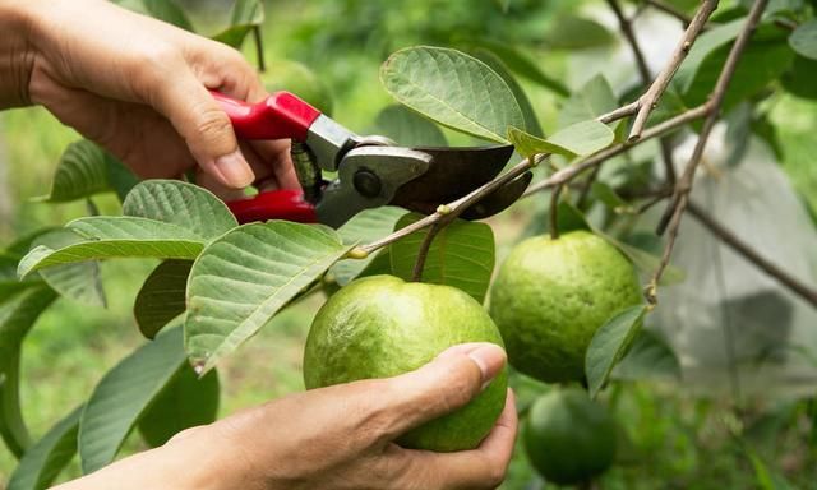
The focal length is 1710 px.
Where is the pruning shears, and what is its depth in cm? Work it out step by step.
Pixel: (361, 169)
Opposite edges: (236, 133), (522, 192)
Span in the image = √((522 − 236)² + (192 − 133)²) = 292 px
Physical span ≈ 14.5 cm
Distance = focal length × physical span ÷ span in the image = 1710 × 14.5 ÷ 292 = 84.9 cm
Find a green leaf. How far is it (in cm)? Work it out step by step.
Pixel: (116, 243)
Opposite edges: (21, 260), (203, 239)
Span in the image = √((203 − 21)² + (260 − 239)²) = 183 px
Physical span ≈ 7.8 cm
Distance = focal length × physical span ÷ span in the image = 1710 × 7.8 ÷ 183 = 72.9 cm
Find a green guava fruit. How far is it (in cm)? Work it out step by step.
Pixel: (401, 347)
Opposite edges: (324, 304), (503, 406)
Span in the image = √((503 − 324)² + (406 − 304)²) = 206 px
Physical span ≈ 9.1 cm
Distance = focal length × physical span ÷ span in the image = 1710 × 9.1 ÷ 206 = 75.5 cm
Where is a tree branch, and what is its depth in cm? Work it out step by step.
Pixel: (488, 188)
Opposite edges: (365, 252), (692, 111)
Span in the image = √((692 − 365)² + (252 − 111)²) = 356 px
Physical span ≈ 16.2 cm
Distance = focal length × physical span ÷ span in the image = 1710 × 16.2 ÷ 356 = 77.8 cm
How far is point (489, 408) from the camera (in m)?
0.772
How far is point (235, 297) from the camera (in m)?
0.676
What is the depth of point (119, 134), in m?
1.023
